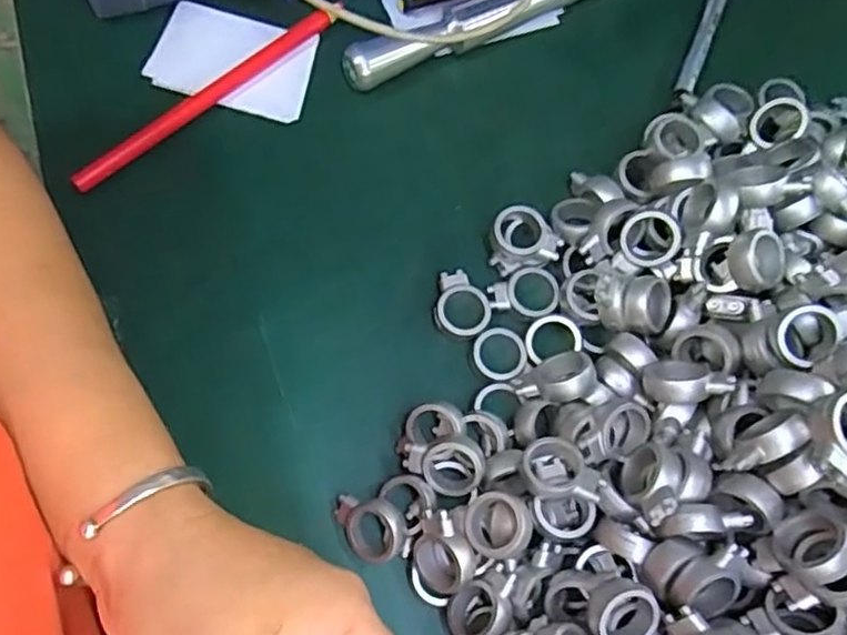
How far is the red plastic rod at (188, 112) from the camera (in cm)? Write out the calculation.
Edge pixels: (74, 187), (330, 15)
Actual size ≈ 15.9 cm
Size in pixels = √((330 − 74)² + (187 − 15)²) = 308 px
Focal length ≈ 700 px
Depth = focal length × actual size / size in pixels = 700 × 15.9 / 308 = 36.1 cm
